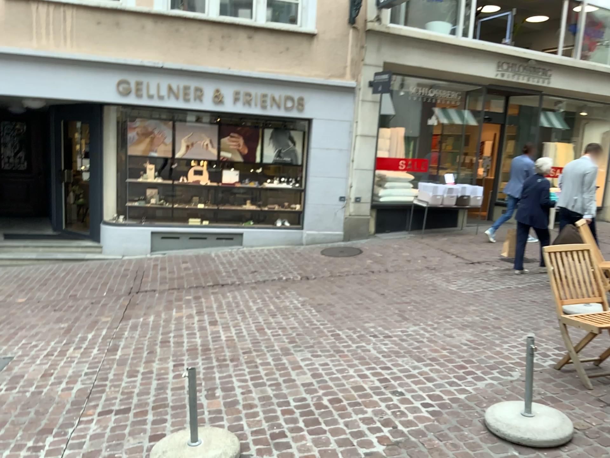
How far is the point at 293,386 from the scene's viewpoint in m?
3.52

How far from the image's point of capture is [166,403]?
3.36 m

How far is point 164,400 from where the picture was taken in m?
3.40

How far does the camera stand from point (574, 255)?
3867 mm

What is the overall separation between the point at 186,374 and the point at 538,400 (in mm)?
2430

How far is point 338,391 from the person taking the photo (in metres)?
3.42

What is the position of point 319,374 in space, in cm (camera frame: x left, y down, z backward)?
(-14, 106, -372)

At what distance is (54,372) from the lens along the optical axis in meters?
4.04

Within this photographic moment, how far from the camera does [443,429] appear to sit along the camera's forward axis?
9.46 ft

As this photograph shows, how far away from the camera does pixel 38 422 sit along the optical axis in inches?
126

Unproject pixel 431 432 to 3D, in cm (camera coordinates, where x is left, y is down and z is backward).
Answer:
(-74, 114, -286)

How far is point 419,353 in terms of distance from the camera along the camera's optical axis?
161 inches

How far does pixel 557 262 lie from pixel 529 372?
1593 millimetres

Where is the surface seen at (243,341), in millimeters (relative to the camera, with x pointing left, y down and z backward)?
(510, 999, -4555)
